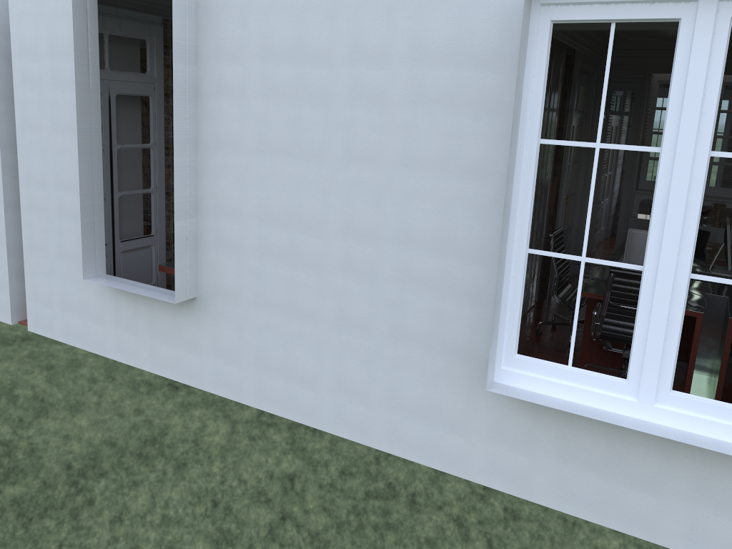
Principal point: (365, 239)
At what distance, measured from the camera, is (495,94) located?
325cm

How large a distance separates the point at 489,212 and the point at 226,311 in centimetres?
203

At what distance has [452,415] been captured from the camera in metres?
3.66

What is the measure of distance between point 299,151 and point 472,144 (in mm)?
1112

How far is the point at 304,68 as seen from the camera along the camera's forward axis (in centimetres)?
378

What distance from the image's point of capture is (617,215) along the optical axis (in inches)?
464

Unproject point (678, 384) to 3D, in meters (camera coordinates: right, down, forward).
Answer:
(2.53, 1.18, 5.13)

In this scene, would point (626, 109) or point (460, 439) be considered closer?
point (460, 439)

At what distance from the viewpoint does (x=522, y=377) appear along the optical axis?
3.27m

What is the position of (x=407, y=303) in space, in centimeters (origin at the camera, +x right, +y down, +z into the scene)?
(24, 37, 369)

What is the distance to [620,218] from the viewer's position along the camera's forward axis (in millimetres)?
8222

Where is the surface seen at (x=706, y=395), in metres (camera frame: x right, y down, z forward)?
(2.61, 1.20, 4.84)

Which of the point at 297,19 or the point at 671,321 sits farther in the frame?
the point at 297,19

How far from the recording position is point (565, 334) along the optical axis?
244 inches

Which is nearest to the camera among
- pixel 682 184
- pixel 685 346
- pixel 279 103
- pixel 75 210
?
pixel 682 184

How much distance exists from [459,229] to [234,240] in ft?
5.26

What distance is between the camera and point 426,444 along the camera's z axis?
3771mm

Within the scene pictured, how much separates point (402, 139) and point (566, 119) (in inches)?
157

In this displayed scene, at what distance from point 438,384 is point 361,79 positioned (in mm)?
1811

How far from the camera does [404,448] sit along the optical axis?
3.85 meters

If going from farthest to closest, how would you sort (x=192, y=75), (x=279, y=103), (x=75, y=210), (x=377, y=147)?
(x=75, y=210) → (x=192, y=75) → (x=279, y=103) → (x=377, y=147)

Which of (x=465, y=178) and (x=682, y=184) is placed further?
(x=465, y=178)

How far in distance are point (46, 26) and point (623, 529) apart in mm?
5141
